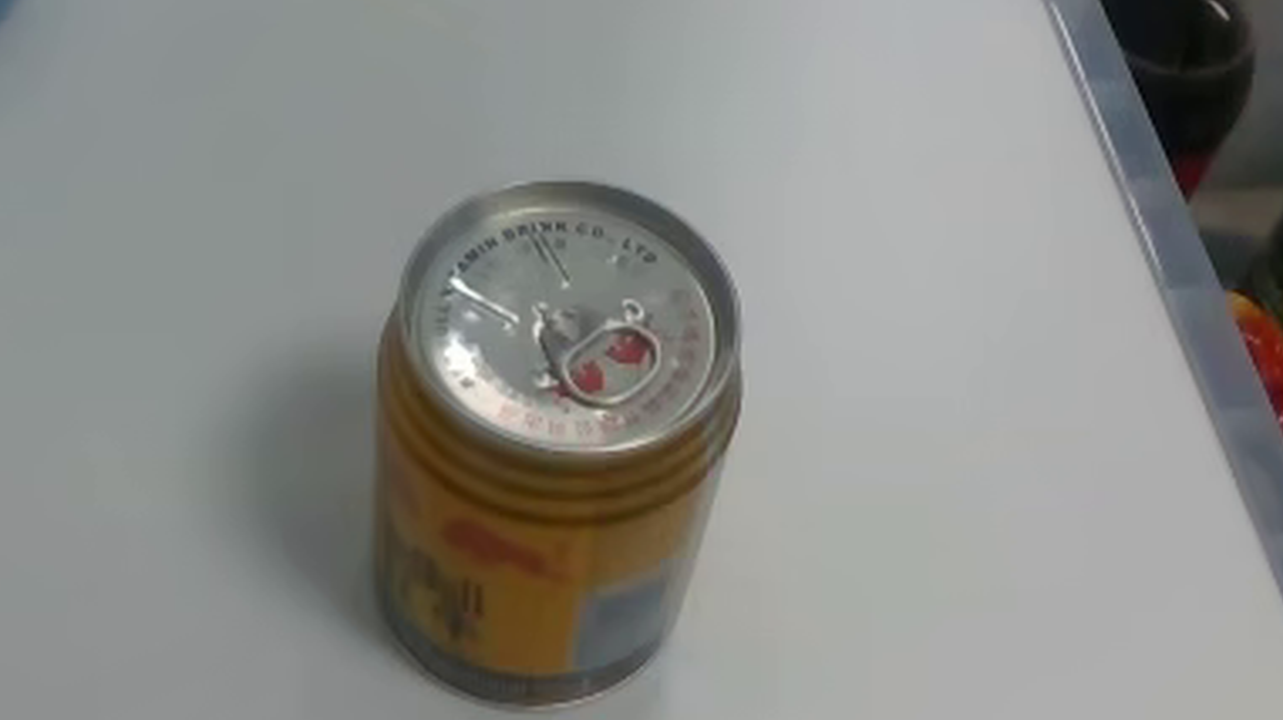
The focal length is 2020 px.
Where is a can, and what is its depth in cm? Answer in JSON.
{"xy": [560, 328], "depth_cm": 34.8}
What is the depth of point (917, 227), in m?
0.481
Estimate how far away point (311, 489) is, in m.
0.426
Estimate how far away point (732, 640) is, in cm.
41.2
